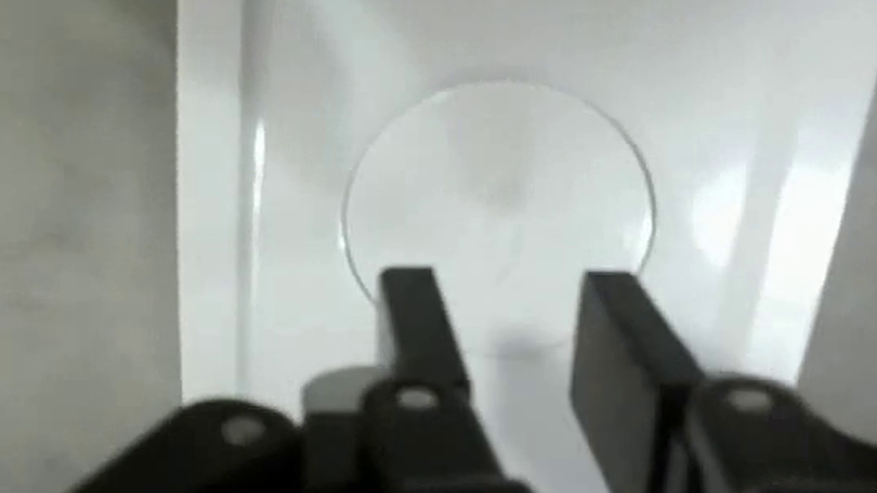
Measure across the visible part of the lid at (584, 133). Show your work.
True size ≈ 10.5 cm
Edges: (178, 37), (846, 195)
Apparent size = √((846 − 178)² + (195 − 37)²) = 686 px
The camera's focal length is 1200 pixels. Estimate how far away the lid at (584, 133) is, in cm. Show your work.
Distance = focal length × true size / apparent size = 1200 × 10.5 / 686 = 18.4 cm
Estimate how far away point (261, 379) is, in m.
0.21
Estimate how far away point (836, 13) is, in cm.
17.1
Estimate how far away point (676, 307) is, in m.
0.20
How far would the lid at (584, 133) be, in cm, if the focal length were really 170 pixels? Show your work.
Distance = focal length × true size / apparent size = 170 × 10.5 / 686 = 2.6 cm
